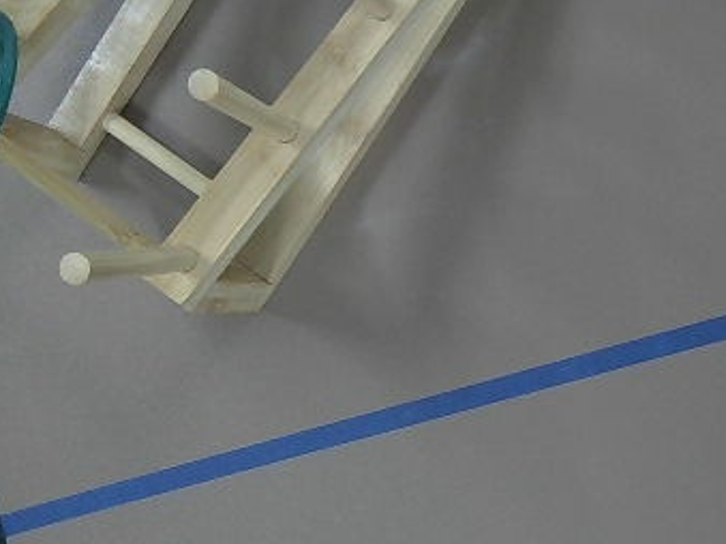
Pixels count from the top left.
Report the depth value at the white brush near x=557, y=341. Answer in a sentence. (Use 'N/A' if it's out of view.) N/A
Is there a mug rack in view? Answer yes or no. yes
